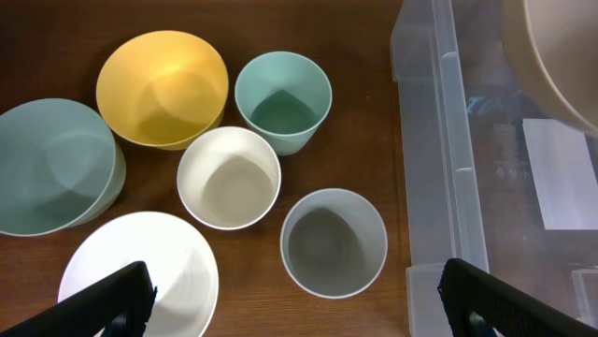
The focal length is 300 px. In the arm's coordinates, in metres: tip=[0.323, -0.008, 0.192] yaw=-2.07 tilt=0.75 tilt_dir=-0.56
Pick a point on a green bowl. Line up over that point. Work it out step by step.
Green bowl: pixel (51, 168)
Where the gripper would land: (289, 268)
Error right in the image ≈ -0.233 m
Error up in the image ≈ 0.089 m
Image right, in the arm's axes = (cos(yaw), sin(yaw)) = (cos(-2.07), sin(-2.07)) = (-0.479, -0.878)
Image up, in the arm's axes = (-sin(yaw), cos(yaw)) = (0.878, -0.479)
Move = error right * image right + error up * image up = -0.233 * (-0.479, -0.878) + 0.089 * (0.878, -0.479) = (0.190, 0.162) m
New position = tip + move = (0.323, -0.008) + (0.190, 0.162) = (0.513, 0.154) m
Length of the move = sqrt(0.190^2 + 0.162^2) = 0.250 m
Lined up to begin with (within 0.02 m)? 0.250 >= 0.02, so no
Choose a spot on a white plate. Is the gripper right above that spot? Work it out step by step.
White plate: pixel (173, 245)
Where the gripper would land: (289, 268)
Error right in the image ≈ -0.105 m
Error up in the image ≈ 0.018 m
Image right, in the arm's axes = (cos(yaw), sin(yaw)) = (cos(-2.07), sin(-2.07)) = (-0.479, -0.878)
Image up, in the arm's axes = (-sin(yaw), cos(yaw)) = (0.878, -0.479)
Move = error right * image right + error up * image up = -0.105 * (-0.479, -0.878) + 0.018 * (0.878, -0.479) = (0.066, 0.084) m
New position = tip + move = (0.323, -0.008) + (0.066, 0.084) = (0.389, 0.076) m
Length of the move = sqrt(0.066^2 + 0.084^2) = 0.107 m
Lined up (within 0.02 m)? 0.107 >= 0.02, so no
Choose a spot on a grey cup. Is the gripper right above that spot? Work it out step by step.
Grey cup: pixel (334, 242)
Where the gripper would land: (289, 268)
Error right in the image ≈ 0.045 m
Error up in the image ≈ 0.022 m
Image right, in the arm's axes = (cos(yaw), sin(yaw)) = (cos(-2.07), sin(-2.07)) = (-0.479, -0.878)
Image up, in the arm's axes = (-sin(yaw), cos(yaw)) = (0.878, -0.479)
Move = error right * image right + error up * image up = 0.045 * (-0.479, -0.878) + 0.022 * (0.878, -0.479) = (-0.002, -0.050) m
New position = tip + move = (0.323, -0.008) + (-0.002, -0.050) = (0.321, -0.058) m
Length of the move = sqrt((-0.002)^2 + (-0.050)^2) = 0.050 m
Lined up (within 0.02 m)? 0.050 >= 0.02, so no
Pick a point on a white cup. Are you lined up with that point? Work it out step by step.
White cup: pixel (229, 178)
Where the gripper would land: (289, 268)
Error right in the image ≈ -0.059 m
Error up in the image ≈ 0.084 m
Image right, in the arm's axes = (cos(yaw), sin(yaw)) = (cos(-2.07), sin(-2.07)) = (-0.479, -0.878)
Image up, in the arm's axes = (-sin(yaw), cos(yaw)) = (0.878, -0.479)
Move = error right * image right + error up * image up = -0.059 * (-0.479, -0.878) + 0.084 * (0.878, -0.479) = (0.102, 0.012) m
New position = tip + move = (0.323, -0.008) + (0.102, 0.012) = (0.425, 0.004) m
Length of the move = sqrt(0.102^2 + 0.012^2) = 0.103 m
Lined up (within 0.02 m)? 0.103 >= 0.02, so no
